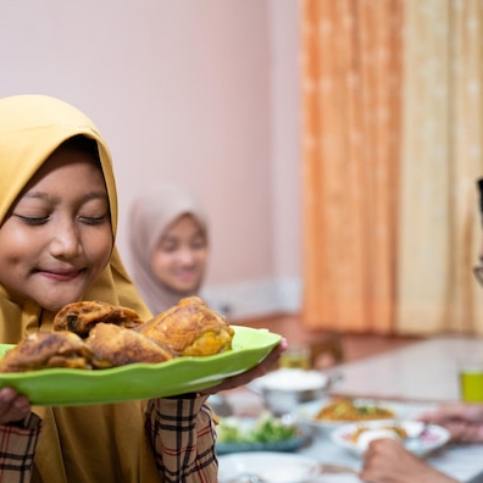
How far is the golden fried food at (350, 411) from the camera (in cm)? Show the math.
Endpoints: (315, 415), (395, 415)
Actual span ≈ 21.9 cm
Span in pixels = 395 − 315 = 80 px
Focal length ≈ 900 px
Distance from the camera = focal length × actual span ÷ span in pixels = 900 × 21.9 ÷ 80 = 246.4 cm
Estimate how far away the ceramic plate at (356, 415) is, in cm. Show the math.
Endpoints: (301, 423), (395, 403)
Actual span ≈ 27.1 cm
Span in pixels = √((395 − 301)² + (423 − 403)²) = 96 px
Distance from the camera = focal length × actual span ÷ span in pixels = 900 × 27.1 ÷ 96 = 254.1 cm
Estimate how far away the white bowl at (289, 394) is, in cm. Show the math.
Endpoints: (264, 403), (327, 375)
Actual span ≈ 20.1 cm
Span in pixels = √((327 − 264)² + (403 − 375)²) = 69 px
Distance from the camera = focal length × actual span ÷ span in pixels = 900 × 20.1 ÷ 69 = 262.2 cm
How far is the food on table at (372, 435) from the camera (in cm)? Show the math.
Endpoints: (352, 442), (400, 427)
Actual span ≈ 12.5 cm
Span in pixels = √((400 − 352)² + (442 − 427)²) = 50 px
Distance from the camera = focal length × actual span ÷ span in pixels = 900 × 12.5 ÷ 50 = 225.0 cm
